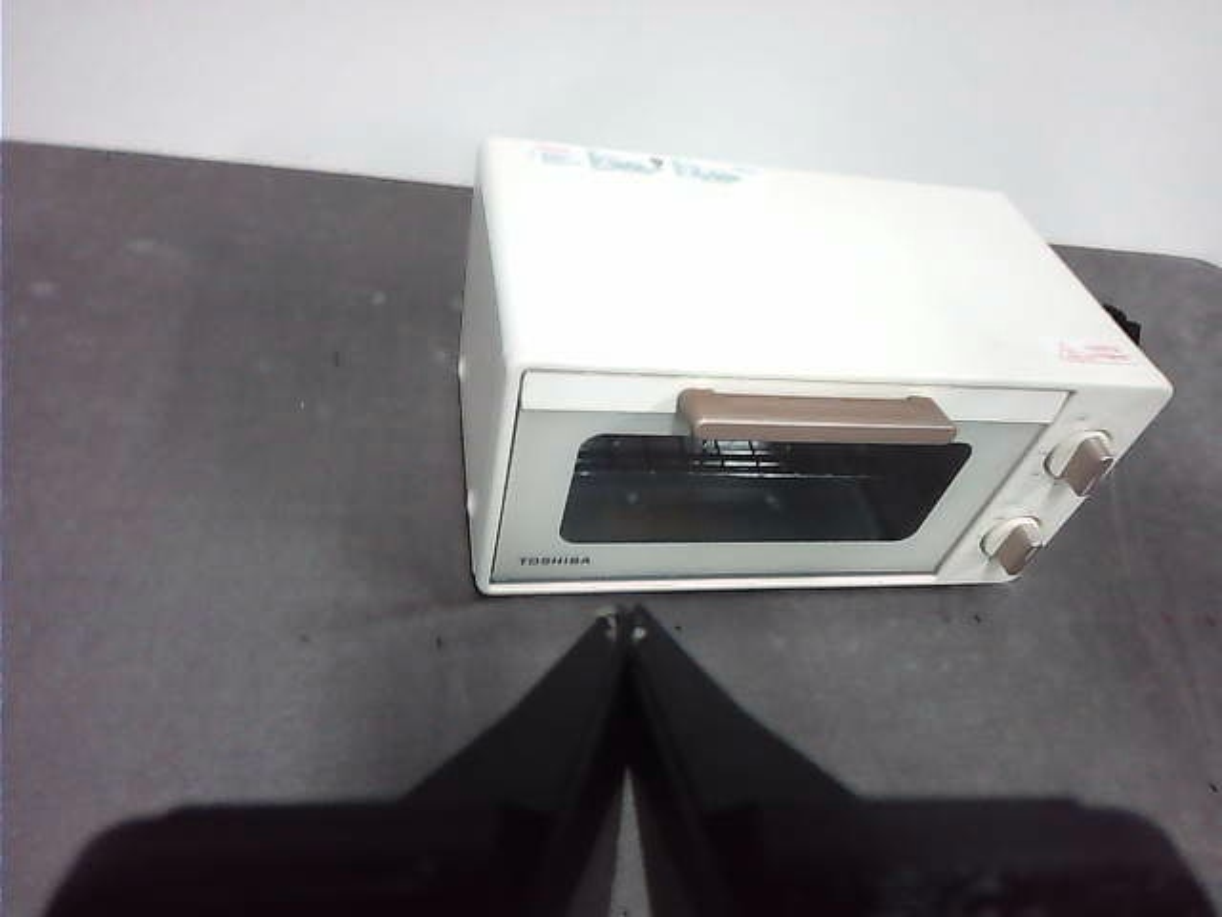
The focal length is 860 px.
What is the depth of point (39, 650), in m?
0.448
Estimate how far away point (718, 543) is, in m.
0.505
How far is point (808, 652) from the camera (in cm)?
54.9
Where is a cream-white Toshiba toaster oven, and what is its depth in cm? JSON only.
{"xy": [745, 377], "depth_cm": 39.9}
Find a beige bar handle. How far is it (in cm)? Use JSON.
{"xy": [774, 419], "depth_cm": 38.8}
